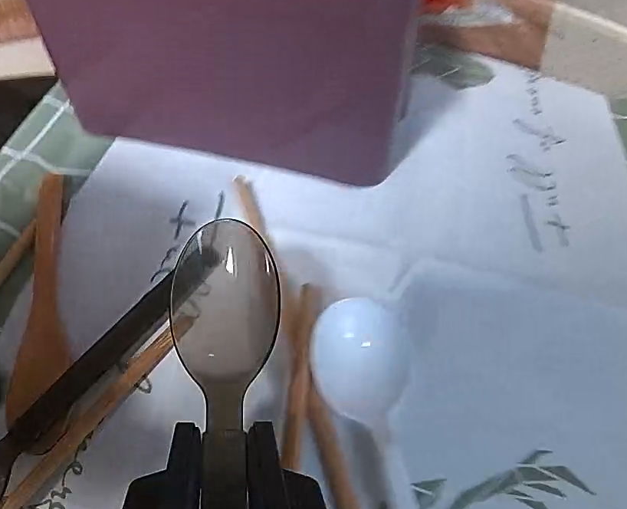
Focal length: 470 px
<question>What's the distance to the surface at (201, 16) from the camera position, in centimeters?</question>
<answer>16.8 centimeters</answer>
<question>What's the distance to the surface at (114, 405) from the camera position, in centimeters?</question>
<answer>15.4 centimeters</answer>
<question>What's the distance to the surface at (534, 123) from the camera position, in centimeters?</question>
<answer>25.5 centimeters</answer>
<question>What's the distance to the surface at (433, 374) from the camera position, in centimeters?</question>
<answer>16.5 centimeters</answer>
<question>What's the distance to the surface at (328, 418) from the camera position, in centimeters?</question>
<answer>15.4 centimeters</answer>
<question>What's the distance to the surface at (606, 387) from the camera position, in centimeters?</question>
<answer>16.0 centimeters</answer>
